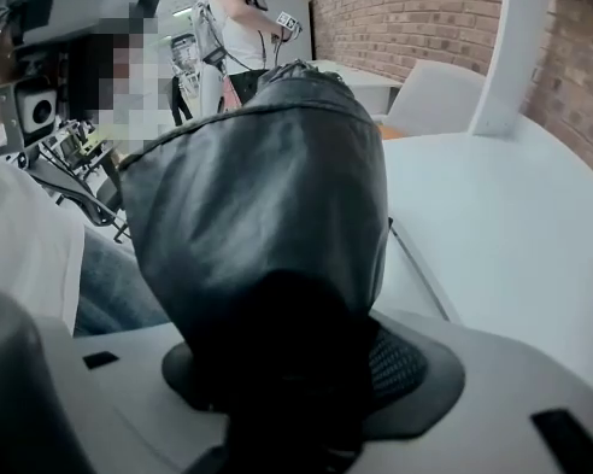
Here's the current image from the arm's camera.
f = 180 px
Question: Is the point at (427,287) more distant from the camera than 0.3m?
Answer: No

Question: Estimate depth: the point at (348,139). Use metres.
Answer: It's about 0.069m away.

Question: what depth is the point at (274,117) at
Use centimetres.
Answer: Roughly 5.9cm from the viewpoint.

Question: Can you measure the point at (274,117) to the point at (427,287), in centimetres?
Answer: 17.9cm or so.

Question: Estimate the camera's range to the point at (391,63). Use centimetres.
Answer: About 66.6cm from the camera.

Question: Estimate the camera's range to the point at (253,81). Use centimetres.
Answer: I'd say 81.8cm.

